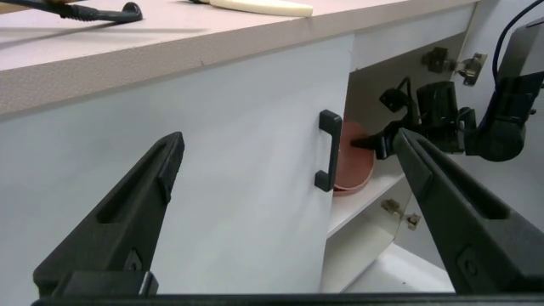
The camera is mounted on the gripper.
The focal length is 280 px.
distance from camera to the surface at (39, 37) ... 0.16 m.
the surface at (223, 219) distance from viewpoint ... 0.26 m.
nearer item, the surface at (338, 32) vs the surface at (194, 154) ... The surface at (194, 154).
